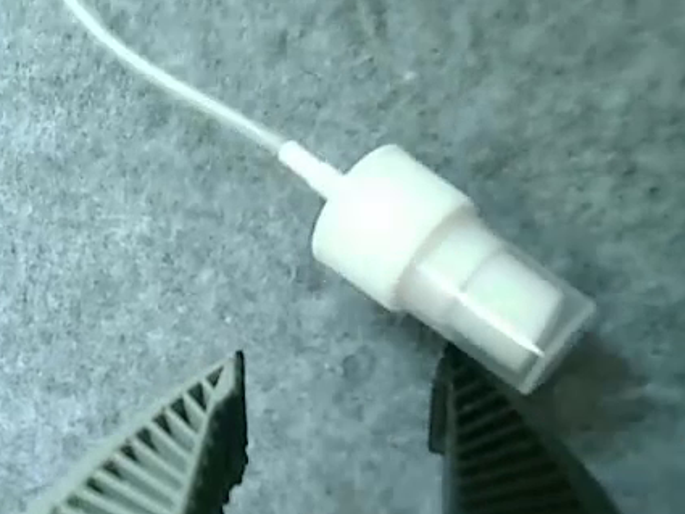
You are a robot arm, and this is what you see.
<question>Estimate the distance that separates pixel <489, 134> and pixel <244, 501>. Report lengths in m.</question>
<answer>Roughly 0.086 meters in a straight line.</answer>
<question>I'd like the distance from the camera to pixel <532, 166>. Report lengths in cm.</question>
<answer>That's 12.7 centimeters.</answer>
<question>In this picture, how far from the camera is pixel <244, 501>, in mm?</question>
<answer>Somewhere near 146 millimeters.</answer>
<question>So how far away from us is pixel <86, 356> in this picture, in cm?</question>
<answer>That's 16.6 centimeters.</answer>
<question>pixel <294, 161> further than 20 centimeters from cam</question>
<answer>no</answer>
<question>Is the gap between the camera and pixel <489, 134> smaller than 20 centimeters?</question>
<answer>yes</answer>
